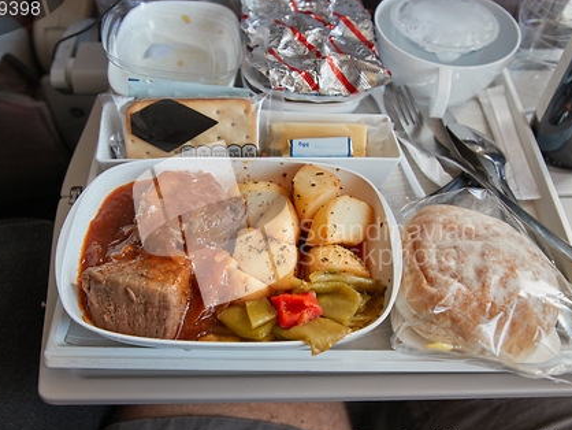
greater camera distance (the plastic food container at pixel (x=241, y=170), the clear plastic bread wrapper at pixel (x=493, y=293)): The plastic food container.
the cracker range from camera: 36 cm.
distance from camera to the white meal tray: 30 cm.
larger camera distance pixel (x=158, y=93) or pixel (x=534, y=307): Pixel (x=158, y=93).
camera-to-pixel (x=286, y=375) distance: 31 cm.
